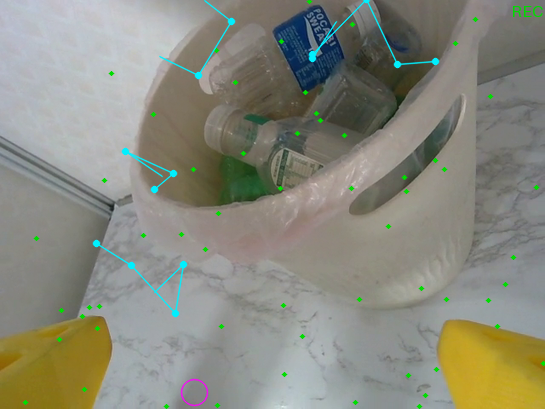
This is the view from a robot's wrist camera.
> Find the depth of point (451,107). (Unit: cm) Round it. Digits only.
18
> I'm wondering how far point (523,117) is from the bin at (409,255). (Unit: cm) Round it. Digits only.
31
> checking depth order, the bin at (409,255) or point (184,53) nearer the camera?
bin at (409,255)
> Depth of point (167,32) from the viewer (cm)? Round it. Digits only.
47
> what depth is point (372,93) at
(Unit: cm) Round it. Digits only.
26
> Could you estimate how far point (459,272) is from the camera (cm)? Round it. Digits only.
38
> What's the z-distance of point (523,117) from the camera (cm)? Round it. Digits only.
43
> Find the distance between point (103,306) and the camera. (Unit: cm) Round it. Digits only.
69
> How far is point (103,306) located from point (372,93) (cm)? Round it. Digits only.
68
